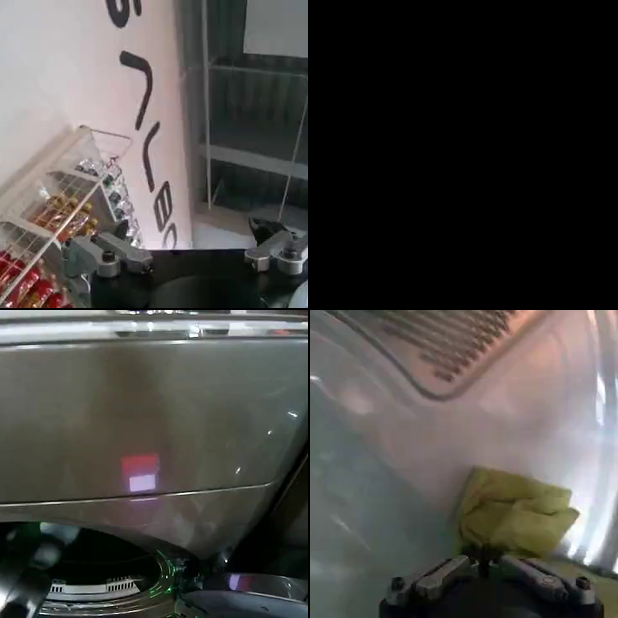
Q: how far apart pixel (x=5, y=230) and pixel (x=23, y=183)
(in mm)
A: Approx. 142 mm.
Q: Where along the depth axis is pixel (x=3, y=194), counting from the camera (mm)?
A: Approx. 797 mm.
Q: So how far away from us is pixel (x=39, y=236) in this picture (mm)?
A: Approx. 732 mm.
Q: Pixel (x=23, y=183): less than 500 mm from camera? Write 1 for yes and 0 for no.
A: 0
